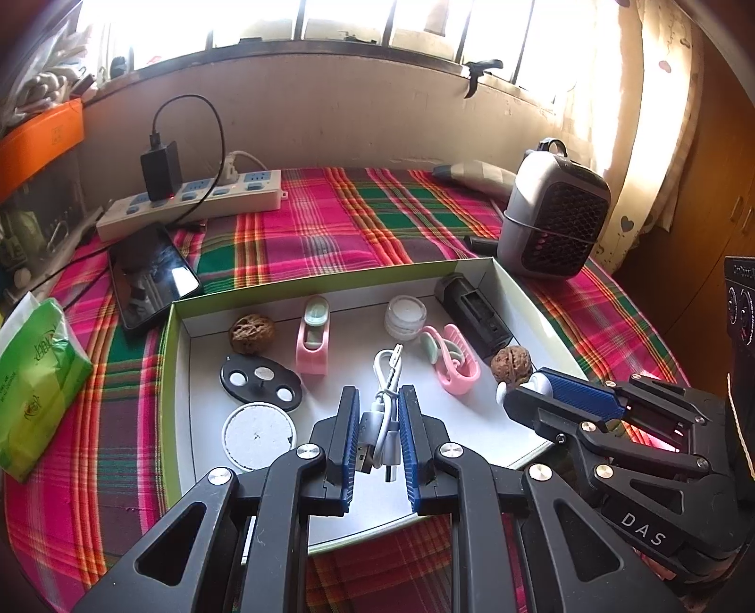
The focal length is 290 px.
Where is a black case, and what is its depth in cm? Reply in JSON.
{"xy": [474, 317], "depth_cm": 19.9}
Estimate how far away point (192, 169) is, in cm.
35.2
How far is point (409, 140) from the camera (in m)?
0.446
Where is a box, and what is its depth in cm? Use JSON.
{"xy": [175, 377], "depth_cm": 13.0}
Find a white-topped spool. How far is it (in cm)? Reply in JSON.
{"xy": [258, 435], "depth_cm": 11.0}
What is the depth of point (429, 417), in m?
0.098
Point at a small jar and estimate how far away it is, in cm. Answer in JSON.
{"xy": [405, 317], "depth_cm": 18.8}
